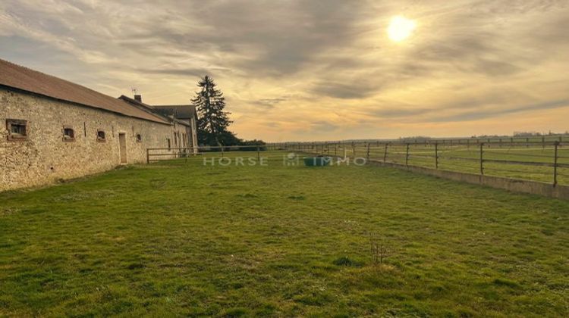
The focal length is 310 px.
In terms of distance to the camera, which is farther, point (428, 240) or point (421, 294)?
point (428, 240)

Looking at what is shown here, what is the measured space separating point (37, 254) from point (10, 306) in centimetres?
207

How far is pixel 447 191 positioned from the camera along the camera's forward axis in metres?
11.5

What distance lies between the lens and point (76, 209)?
30.8 ft

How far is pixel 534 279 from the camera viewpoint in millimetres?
4461

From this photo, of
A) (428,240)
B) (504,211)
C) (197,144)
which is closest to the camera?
(428,240)

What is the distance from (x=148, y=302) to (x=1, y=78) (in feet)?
45.5

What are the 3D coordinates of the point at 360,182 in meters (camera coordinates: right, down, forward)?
(3.56, 1.08, 14.65)

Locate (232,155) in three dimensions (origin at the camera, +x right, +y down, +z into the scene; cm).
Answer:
(-651, -43, 3934)

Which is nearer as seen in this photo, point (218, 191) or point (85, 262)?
point (85, 262)

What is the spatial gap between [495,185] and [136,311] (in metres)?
12.6

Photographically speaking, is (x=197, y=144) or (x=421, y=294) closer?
(x=421, y=294)

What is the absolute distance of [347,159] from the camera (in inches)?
1057

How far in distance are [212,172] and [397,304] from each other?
17048 millimetres

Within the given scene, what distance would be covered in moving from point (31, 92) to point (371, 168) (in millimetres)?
18598

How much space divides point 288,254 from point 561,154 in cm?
3461

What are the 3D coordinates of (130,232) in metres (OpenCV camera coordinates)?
(-3.43, 1.64, 6.98)

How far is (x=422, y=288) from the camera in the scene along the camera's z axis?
420 centimetres

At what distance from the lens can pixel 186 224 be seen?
7.59 meters

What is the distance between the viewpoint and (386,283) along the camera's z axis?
172 inches

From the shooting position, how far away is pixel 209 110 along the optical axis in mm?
67500

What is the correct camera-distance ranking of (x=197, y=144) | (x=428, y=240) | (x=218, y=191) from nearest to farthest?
1. (x=428, y=240)
2. (x=218, y=191)
3. (x=197, y=144)

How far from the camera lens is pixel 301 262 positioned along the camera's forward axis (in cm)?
514
